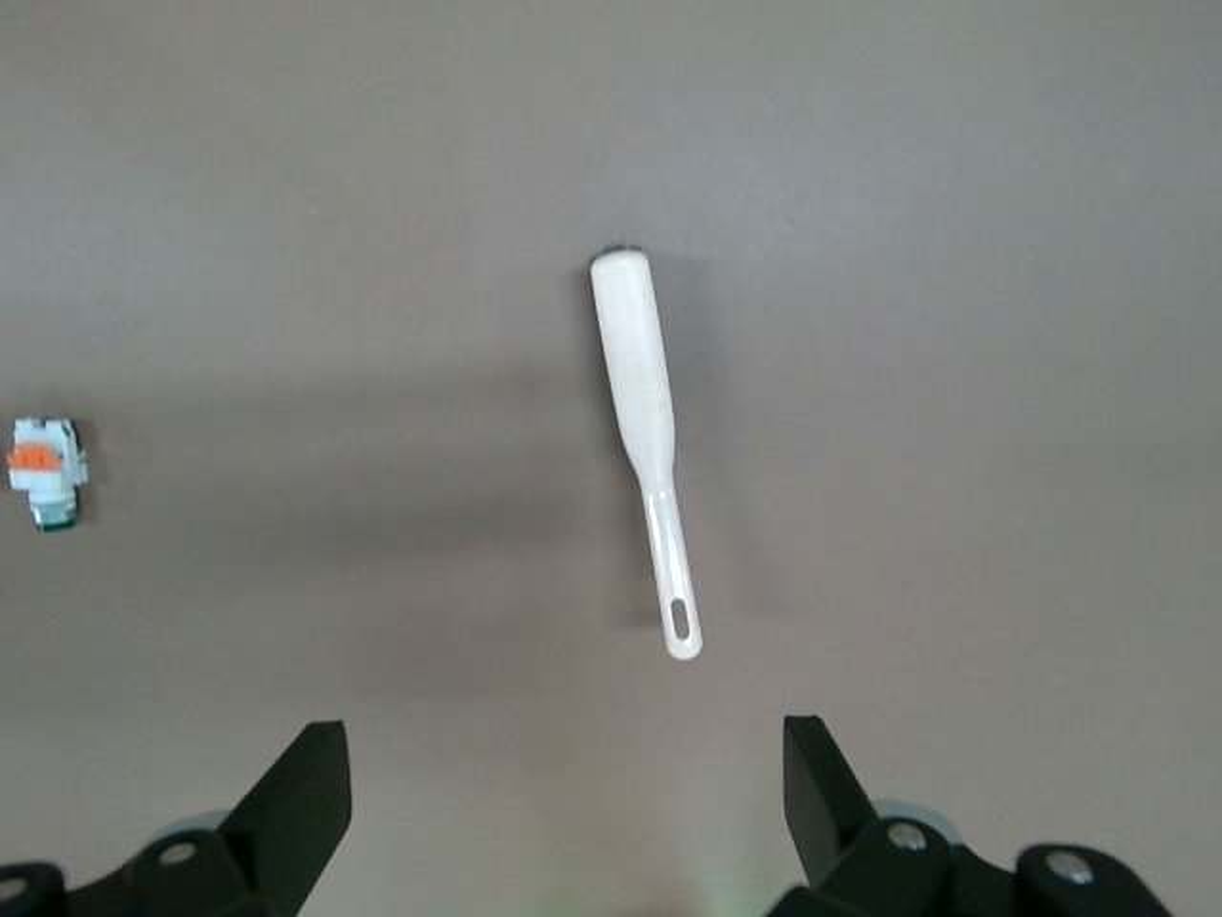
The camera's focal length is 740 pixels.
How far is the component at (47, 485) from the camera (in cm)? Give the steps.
Actual size ≈ 8.3 cm
Edges: (47, 419), (47, 530)
Size in the image = 530 - 419 = 111 px
Distance = focal length * actual size / size in the image = 740 * 8.3 / 111 = 55.3 cm
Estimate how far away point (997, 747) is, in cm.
61.4
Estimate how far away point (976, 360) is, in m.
0.535
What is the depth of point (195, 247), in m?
0.521
